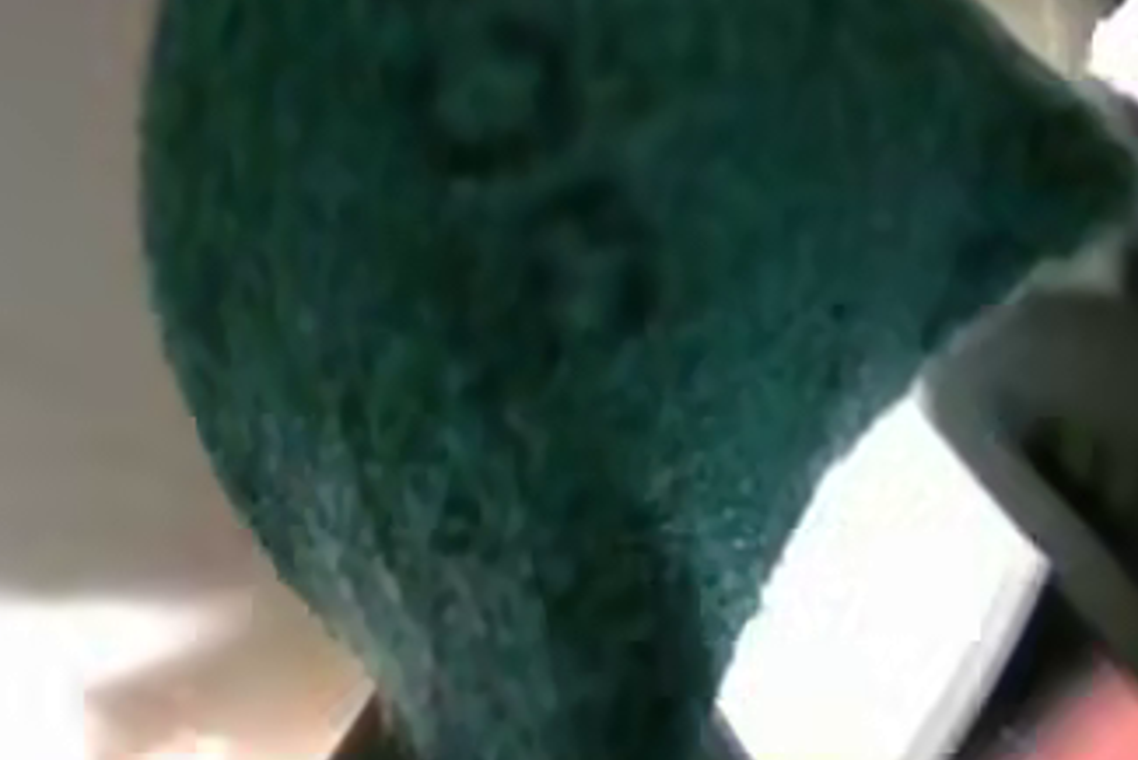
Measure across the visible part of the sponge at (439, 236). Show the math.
Real span ≈ 5.1 cm
Edges: (155, 33), (808, 500)
Span in the image = sqrt((808 - 155)^2 + (500 - 33)^2) = 803 px
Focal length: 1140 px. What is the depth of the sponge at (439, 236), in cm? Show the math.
Distance from the camera = focal length * real span / span in the image = 1140 * 5.1 / 803 = 7.2 cm
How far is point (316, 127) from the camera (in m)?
0.069
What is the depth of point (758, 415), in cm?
6.8
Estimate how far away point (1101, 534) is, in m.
0.096
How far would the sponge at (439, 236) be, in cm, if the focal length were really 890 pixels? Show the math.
Distance from the camera = focal length * real span / span in the image = 890 * 5.1 / 803 = 5.7 cm
